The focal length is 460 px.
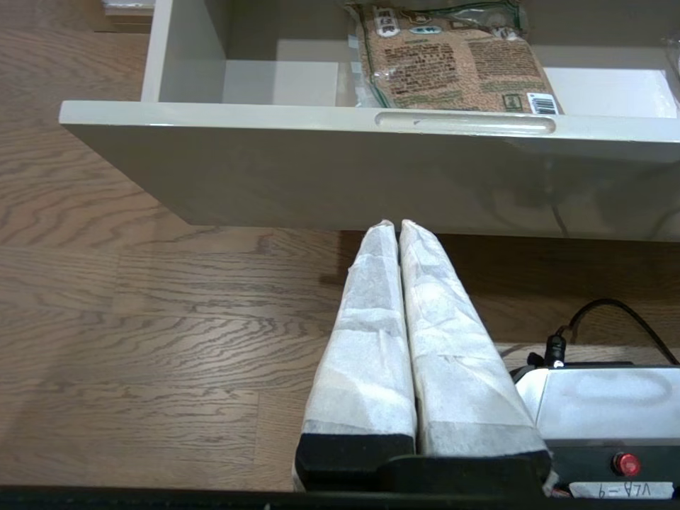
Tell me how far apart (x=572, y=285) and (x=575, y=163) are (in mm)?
630

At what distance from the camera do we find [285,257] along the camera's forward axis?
940mm

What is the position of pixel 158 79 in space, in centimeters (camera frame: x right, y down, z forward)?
(-15.2, -14.7, 39.7)

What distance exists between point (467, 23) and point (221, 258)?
2.056 feet

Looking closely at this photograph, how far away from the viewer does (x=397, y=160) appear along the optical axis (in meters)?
0.361

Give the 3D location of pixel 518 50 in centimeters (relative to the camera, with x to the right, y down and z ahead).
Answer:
(19.4, -22.1, 50.0)

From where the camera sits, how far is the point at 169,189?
443mm

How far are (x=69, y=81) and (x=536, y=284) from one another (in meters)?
1.100

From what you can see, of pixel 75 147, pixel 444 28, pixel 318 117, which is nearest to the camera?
pixel 318 117

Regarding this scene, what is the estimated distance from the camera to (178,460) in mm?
853

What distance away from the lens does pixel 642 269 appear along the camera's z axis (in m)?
0.903

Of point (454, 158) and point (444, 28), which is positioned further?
point (444, 28)

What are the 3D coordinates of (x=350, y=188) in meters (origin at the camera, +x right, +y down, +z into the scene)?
(0.010, -0.059, 0.418)

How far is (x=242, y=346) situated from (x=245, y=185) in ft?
1.773

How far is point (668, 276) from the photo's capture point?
89.7cm

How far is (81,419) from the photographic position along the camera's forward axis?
880 millimetres

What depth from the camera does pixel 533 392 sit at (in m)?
0.612

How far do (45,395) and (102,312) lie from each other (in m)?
0.183

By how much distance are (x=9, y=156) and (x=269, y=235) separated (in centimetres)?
59.7

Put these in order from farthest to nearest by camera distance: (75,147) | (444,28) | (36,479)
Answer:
(75,147), (36,479), (444,28)

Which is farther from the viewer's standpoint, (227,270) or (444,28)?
(227,270)

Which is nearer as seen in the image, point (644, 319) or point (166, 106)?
point (166, 106)

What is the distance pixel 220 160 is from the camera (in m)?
0.378
